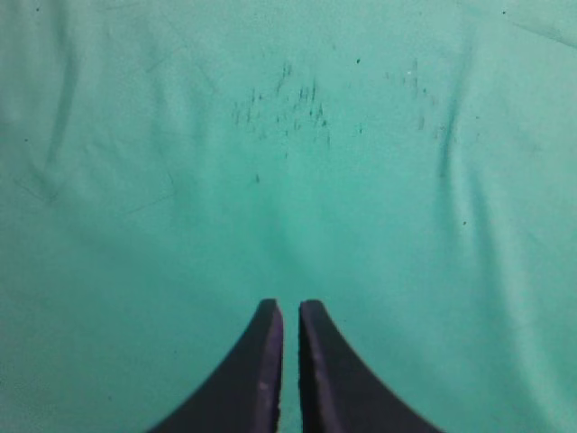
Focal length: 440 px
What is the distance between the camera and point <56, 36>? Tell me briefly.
Approximately 11.3 inches.
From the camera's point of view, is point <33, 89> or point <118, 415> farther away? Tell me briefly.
Probably point <33, 89>.
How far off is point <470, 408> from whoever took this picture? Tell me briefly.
Looks like 9.3 inches.
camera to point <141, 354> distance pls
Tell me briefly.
The camera is 9.8 inches from point <141, 354>.
